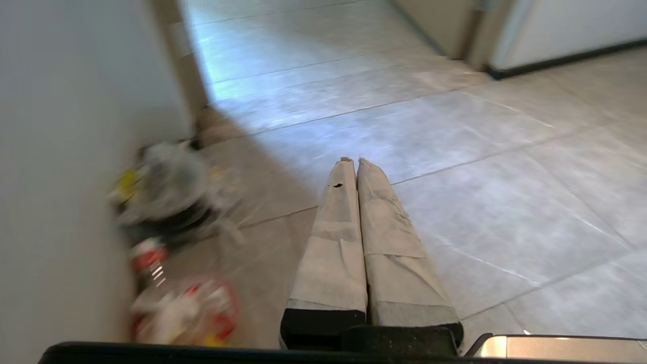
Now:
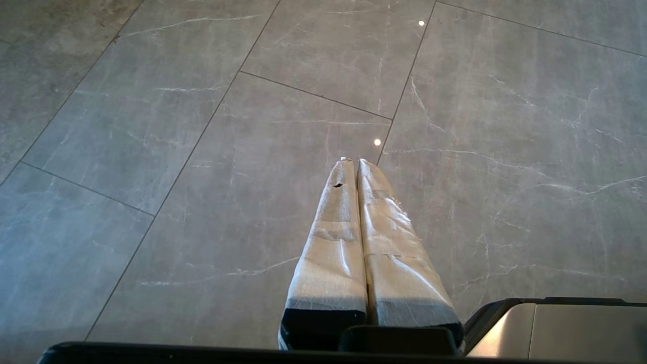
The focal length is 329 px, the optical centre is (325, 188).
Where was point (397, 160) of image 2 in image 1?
[437, 233]
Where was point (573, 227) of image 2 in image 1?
[607, 307]
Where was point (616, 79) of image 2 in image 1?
[621, 188]
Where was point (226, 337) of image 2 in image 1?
out of view
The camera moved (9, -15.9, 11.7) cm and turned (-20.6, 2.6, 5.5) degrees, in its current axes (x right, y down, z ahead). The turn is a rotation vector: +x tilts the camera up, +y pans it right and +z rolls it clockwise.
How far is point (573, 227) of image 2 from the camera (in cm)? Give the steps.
In image 1: (607, 307)
Lens distortion: small
With the camera's turn undone = (607, 307) rotated by (20.6, -2.6, -5.5) degrees = (574, 158)
Parallax in y = 158 - 227 = -69 px
Pixels from centre = 158 - 188 = -30 px
Depth = (focal length * move down - pixels from centre * move ahead) / parallax = (329 * (-15.9) - (-30) * 11.7) / (-69) = (-5231.1 - (-351)) / (-69) = -4880.1 / (-69) = 70.7 cm
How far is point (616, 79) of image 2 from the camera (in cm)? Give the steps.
In image 1: (621, 188)
Lens distortion: small
With the camera's turn undone = (621, 188) rotated by (20.6, -2.6, -5.5) degrees = (611, 37)
Parallax in y = 37 - 79 = -42 px
Pixels from centre = 37 - 188 = -151 px
Depth = (focal length * move down - pixels from centre * move ahead) / parallax = (329 * (-15.9) - (-151) * 11.7) / (-42) = (-5231.1 - (-1766.7)) / (-42) = -3464.4 / (-42) = 82.5 cm
